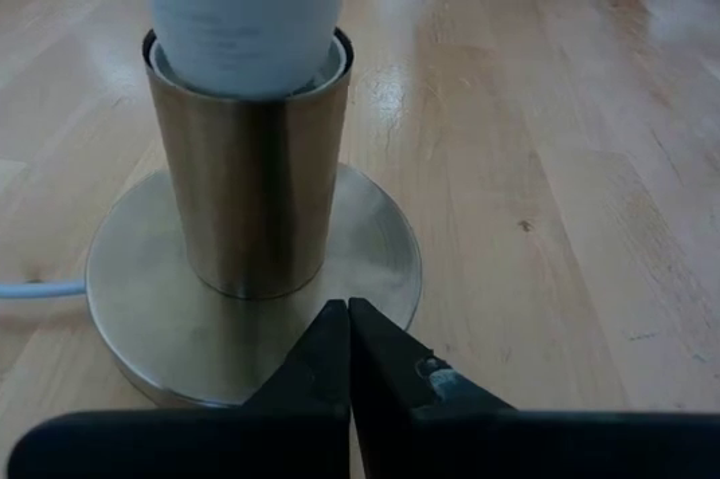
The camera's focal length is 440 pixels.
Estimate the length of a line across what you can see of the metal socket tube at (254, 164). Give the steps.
Actual span ≈ 3.8 cm
Endpoints: (169, 165), (335, 164)
Apparent span = √((335 − 169)² + (165 − 164)²) = 166 px
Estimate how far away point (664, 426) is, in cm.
3.6
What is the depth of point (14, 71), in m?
0.217
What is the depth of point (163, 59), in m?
0.081
